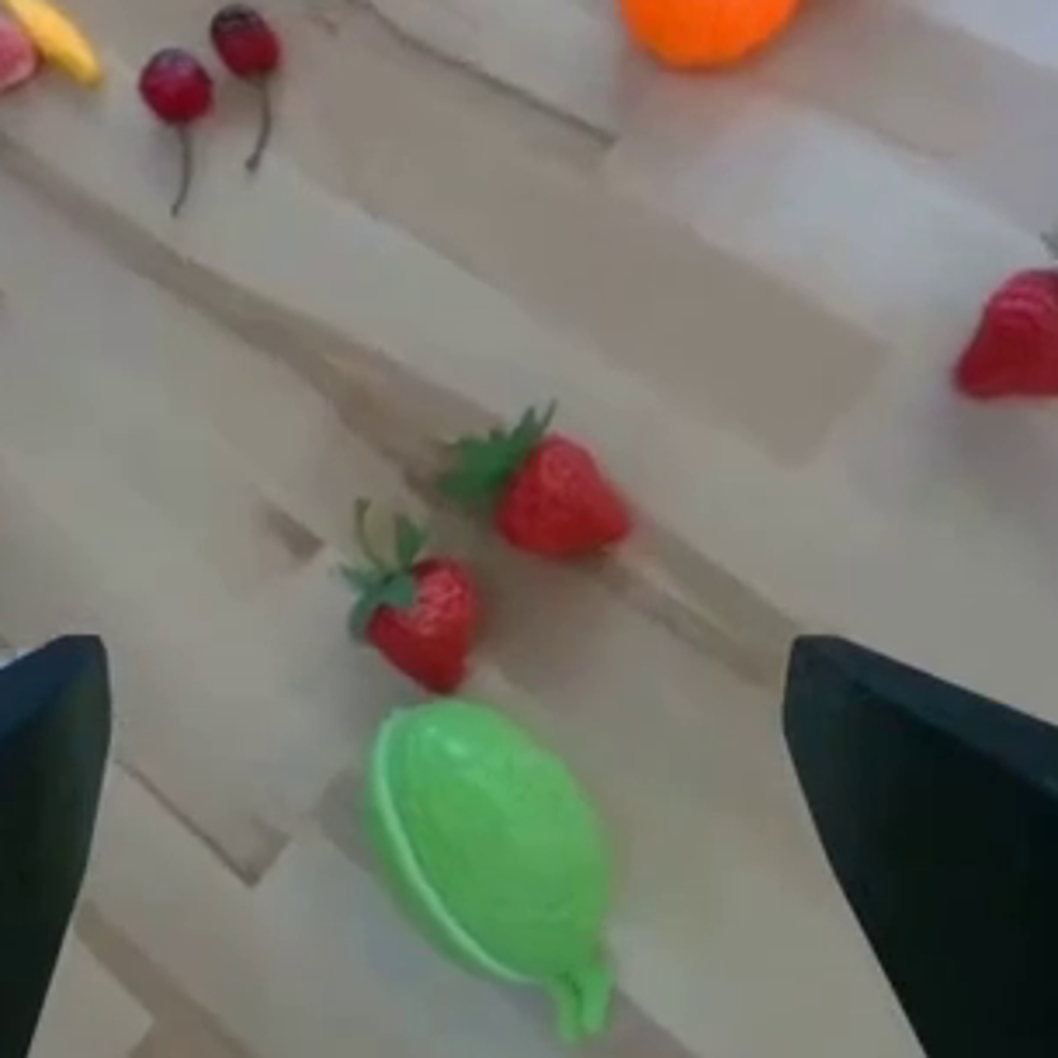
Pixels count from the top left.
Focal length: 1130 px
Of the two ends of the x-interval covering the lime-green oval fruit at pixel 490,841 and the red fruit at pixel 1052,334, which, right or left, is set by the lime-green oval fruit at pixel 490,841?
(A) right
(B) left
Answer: (B) left
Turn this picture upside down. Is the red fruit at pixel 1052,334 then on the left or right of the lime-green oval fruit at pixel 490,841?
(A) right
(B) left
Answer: (B) left
